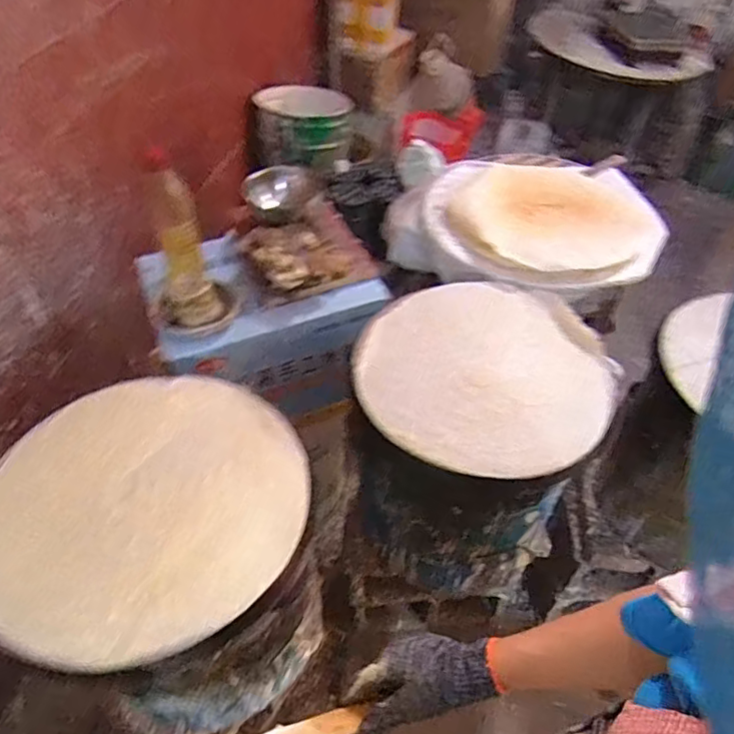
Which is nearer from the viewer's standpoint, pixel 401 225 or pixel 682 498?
pixel 682 498

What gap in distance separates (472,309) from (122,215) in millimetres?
903

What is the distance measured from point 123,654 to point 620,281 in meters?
0.96

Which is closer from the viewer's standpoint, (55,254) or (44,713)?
(44,713)

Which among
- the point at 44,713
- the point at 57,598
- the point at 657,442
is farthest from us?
the point at 44,713

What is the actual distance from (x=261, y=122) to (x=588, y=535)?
166.5 centimetres

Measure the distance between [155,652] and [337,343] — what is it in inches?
23.78

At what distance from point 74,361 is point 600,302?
3.639ft

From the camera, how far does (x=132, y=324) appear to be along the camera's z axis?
1.50m

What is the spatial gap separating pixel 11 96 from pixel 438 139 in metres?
1.91

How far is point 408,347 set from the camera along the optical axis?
2.923 feet

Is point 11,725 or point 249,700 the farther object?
point 11,725

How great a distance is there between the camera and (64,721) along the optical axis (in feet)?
3.52

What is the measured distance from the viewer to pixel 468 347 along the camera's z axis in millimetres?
892

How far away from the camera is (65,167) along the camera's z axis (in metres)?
1.26

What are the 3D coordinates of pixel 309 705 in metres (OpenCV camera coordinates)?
(-0.129, 0.766, 1.268)

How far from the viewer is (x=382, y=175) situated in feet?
4.98

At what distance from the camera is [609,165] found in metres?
1.35

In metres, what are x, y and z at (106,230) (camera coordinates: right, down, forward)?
(-0.578, -0.298, 1.399)

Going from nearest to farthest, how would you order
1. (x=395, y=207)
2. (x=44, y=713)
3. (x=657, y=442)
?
(x=657, y=442) < (x=44, y=713) < (x=395, y=207)

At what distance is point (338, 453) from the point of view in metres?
1.47

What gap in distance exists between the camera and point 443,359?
87.5cm

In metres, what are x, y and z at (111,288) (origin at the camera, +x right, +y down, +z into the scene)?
(-0.588, -0.175, 1.434)
